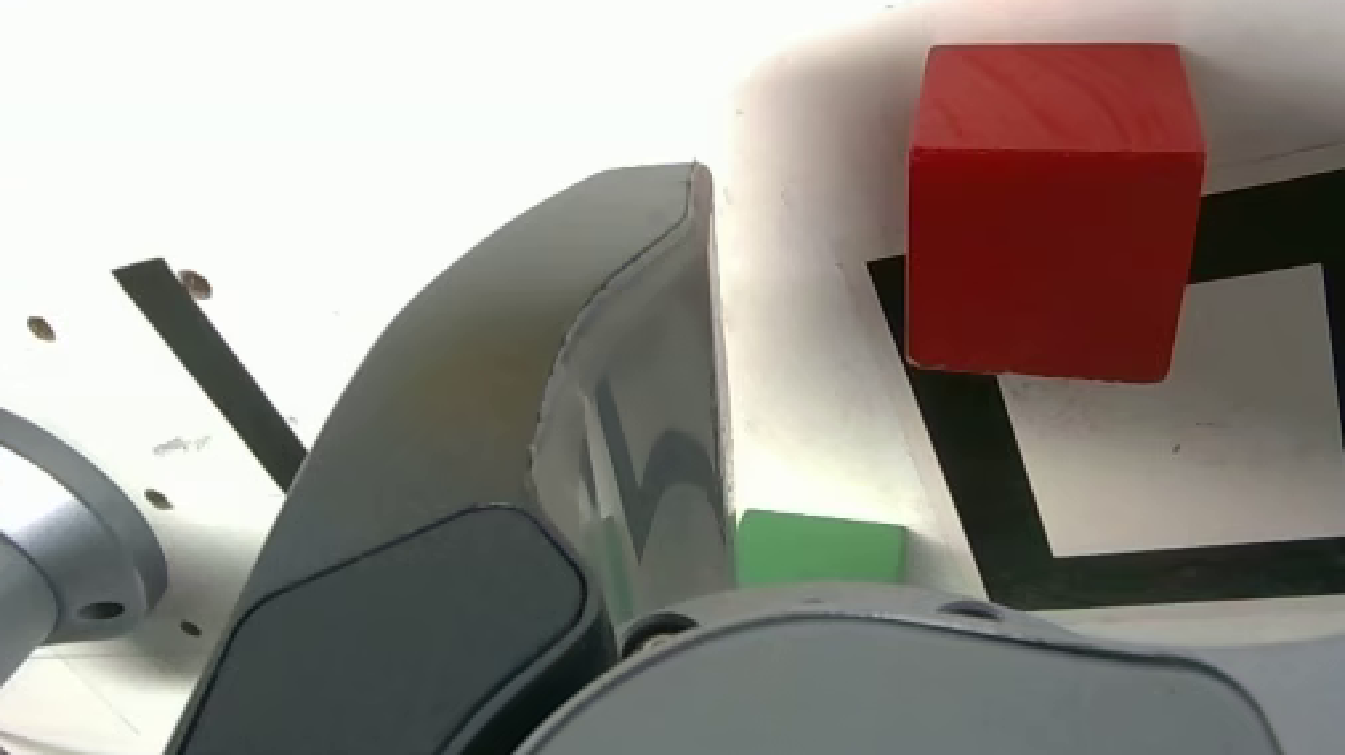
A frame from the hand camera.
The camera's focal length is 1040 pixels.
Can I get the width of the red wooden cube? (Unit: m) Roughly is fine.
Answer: 0.04 m, roughly.
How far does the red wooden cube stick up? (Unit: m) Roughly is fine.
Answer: I'd say 0.04 m.
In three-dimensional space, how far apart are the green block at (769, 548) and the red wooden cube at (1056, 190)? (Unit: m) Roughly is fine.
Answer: About 0.13 m.
